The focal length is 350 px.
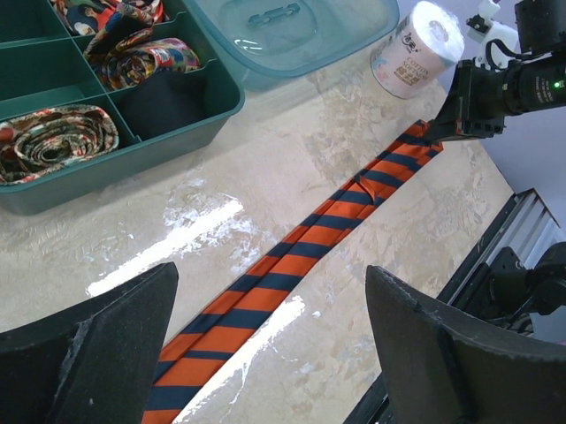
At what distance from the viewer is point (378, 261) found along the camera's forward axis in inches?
18.42

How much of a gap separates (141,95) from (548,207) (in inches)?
31.03

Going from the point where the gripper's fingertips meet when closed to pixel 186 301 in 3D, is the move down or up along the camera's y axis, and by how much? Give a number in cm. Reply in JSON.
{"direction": "down", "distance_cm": 6.1}

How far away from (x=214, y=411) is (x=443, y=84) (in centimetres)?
71.4

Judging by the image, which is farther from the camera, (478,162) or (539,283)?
(478,162)

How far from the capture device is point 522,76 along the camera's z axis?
1.269ft

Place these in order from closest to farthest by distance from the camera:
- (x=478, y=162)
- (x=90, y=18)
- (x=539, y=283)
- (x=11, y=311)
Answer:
(x=11, y=311)
(x=90, y=18)
(x=539, y=283)
(x=478, y=162)

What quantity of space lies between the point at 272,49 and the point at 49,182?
365 millimetres

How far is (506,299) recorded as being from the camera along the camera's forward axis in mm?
511

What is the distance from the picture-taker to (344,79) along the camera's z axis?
0.553 meters

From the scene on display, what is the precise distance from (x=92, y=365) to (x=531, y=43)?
1.535 feet

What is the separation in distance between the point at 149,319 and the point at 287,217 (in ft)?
1.023

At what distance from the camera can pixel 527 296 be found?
48.0cm

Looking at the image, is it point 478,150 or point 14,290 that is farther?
point 478,150

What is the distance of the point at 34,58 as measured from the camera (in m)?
0.297

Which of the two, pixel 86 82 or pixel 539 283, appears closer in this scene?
pixel 86 82

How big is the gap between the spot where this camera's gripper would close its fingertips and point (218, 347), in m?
0.225

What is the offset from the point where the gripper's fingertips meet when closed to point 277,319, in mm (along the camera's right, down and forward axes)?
(-4, 90, 229)

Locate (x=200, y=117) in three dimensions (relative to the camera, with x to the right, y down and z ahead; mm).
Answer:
(-89, -98, 346)

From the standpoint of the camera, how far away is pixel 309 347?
38.4 centimetres

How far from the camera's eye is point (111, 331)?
92 mm

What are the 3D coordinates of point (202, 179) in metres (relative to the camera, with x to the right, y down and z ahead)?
(-0.097, -0.039, 0.387)

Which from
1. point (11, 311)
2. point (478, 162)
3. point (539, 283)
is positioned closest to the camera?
point (11, 311)

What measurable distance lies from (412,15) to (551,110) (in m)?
0.328

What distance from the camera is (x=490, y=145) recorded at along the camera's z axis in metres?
0.718

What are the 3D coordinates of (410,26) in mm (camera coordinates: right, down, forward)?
(182, -281, 509)

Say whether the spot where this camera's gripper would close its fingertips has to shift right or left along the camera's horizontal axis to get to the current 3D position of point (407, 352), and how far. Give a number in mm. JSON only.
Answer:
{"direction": "right", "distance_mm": 42}
